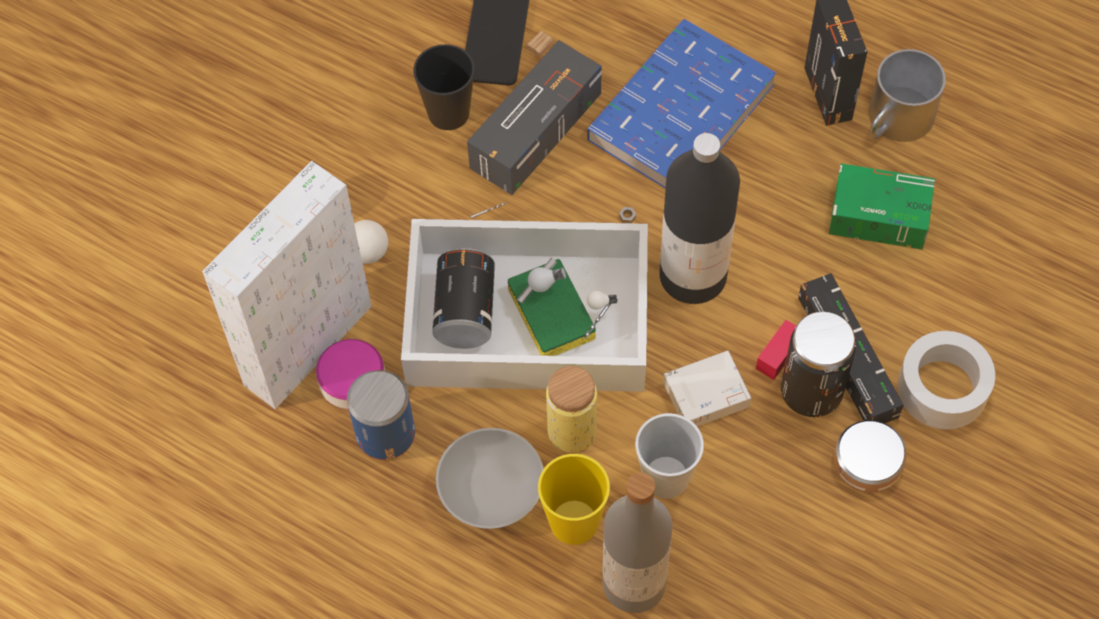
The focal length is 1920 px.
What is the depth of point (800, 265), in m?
2.50
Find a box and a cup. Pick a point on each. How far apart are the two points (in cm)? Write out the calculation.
Box: pixel (881, 206), depth ≈ 247.7 cm
Cup: pixel (574, 496), depth ≈ 233.7 cm
Difference in the image plane ≈ 53.7 cm
Depth difference = 247.7 − 233.7 = 14.0 cm
Straight-line distance = √(difference in the image plane² + depth difference²) = √(53.7² + 14.0²) = 55.5 cm
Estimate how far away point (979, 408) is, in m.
2.36
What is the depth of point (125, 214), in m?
2.55
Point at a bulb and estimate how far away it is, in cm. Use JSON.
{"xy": [600, 299], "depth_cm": 241.4}
